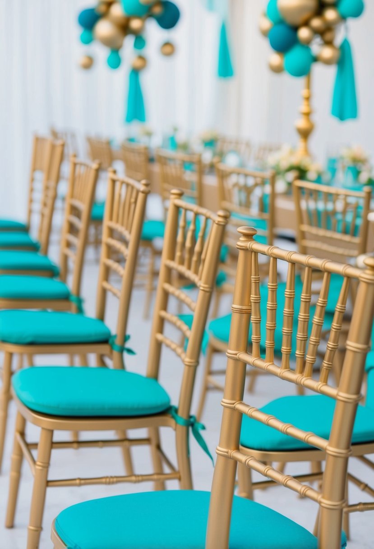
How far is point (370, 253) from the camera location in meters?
2.83

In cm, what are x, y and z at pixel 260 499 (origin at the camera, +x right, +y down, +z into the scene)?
(21, 65, 213)

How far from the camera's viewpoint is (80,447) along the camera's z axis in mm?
1747

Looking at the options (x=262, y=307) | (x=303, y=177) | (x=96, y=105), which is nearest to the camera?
(x=262, y=307)

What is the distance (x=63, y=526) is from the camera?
1.12m

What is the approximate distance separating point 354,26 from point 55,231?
347cm

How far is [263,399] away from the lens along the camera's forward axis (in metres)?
2.89

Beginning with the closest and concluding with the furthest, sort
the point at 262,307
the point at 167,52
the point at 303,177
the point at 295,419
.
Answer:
the point at 295,419 → the point at 262,307 → the point at 303,177 → the point at 167,52

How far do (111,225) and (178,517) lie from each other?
1205 millimetres

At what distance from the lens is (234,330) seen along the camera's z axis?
107 cm

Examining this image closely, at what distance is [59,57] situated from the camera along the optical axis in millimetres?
7379

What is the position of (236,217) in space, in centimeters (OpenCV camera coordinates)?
(28, -32, 413)

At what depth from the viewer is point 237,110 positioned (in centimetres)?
866

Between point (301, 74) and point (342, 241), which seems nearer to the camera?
point (342, 241)

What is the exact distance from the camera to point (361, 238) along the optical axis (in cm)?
255

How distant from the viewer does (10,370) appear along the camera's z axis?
2197 millimetres

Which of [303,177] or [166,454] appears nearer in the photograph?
[166,454]

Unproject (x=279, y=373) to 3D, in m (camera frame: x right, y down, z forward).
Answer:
(0.13, 0.14, 1.02)

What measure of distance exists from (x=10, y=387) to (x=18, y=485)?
382 mm

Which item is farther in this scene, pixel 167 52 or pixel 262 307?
pixel 167 52

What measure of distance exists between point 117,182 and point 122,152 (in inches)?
117

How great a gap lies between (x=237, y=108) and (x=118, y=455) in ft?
22.3

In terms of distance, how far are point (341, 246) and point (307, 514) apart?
40.5 inches
